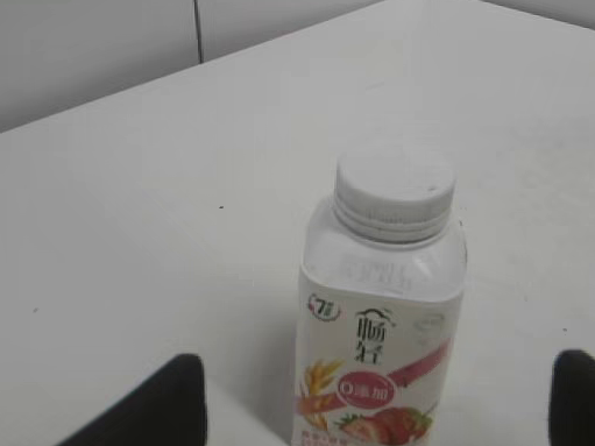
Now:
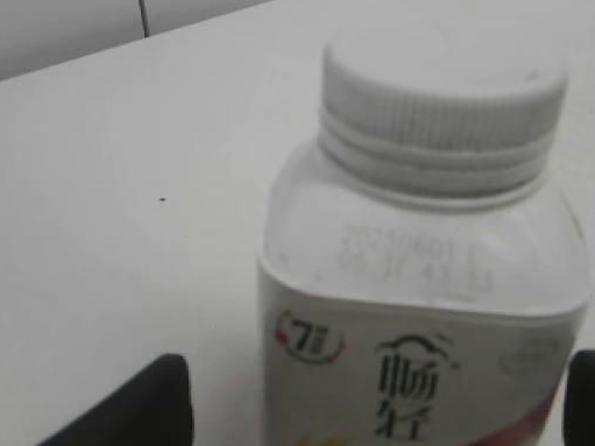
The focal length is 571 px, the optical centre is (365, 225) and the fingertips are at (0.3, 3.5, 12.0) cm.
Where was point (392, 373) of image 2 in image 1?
[363, 327]
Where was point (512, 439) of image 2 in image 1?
[426, 366]
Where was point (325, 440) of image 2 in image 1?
[330, 362]
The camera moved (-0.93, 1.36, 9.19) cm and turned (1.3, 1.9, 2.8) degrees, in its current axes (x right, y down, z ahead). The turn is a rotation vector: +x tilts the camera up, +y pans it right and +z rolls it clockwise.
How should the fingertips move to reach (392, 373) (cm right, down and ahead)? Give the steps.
Same point in image 1: (363, 327)
Lens distortion: small
With the camera's turn undone = (363, 327) rotated by (-1.3, -1.9, -2.8) degrees = (349, 341)
Parallax in x = 349 - 392 = -43 px
Pixels from centre = 349 - 365 = -16 px
Depth = (focal length * move right - pixels from centre * move ahead) / parallax = (571 * (-0.93) - (-16) * 9.19) / (-43) = (-531.03 - (-147.04)) / (-43) = -383.99 / (-43) = 8.9 cm
Right of the camera = (x - centre x) * depth / focal length = (392 - 365) * 8.9 / 571 = 0.4 cm
Down from the camera = (y - centre y) * depth / focal length = (373 - 225) * 8.9 / 571 = 2.3 cm
Offset = (right, down, depth) - fingertips = (0.4, 2.3, 8.9) - (0.3, 3.5, 12.0) = (0.1, -1.2, -3.1) cm
Between the fingers? no
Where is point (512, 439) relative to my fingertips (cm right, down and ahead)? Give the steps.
Same point in image 1: (426, 366)
Lens distortion: small
With the camera's turn undone = (426, 366) rotated by (-1.3, -1.9, -2.8) degrees = (414, 377)
Parallax in x = 414 - 512 = -98 px
Pixels from centre = 414 - 365 = 49 px
Depth = (focal length * move right - pixels from centre * move ahead) / parallax = (571 * (-0.93) - 49 * 9.19) / (-98) = (-531.03 - 450.31) / (-98) = -981.34 / (-98) = 10.0 cm
Right of the camera = (x - centre x) * depth / focal length = (512 - 365) * 10.0 / 571 = 2.6 cm
Down from the camera = (y - centre y) * depth / focal length = (439 - 225) * 10.0 / 571 = 3.7 cm
Offset = (right, down, depth) - fingertips = (2.6, 3.7, 10.0) - (0.3, 3.5, 12.0) = (2.3, 0.2, -2.0) cm
Between the fingers? maybe
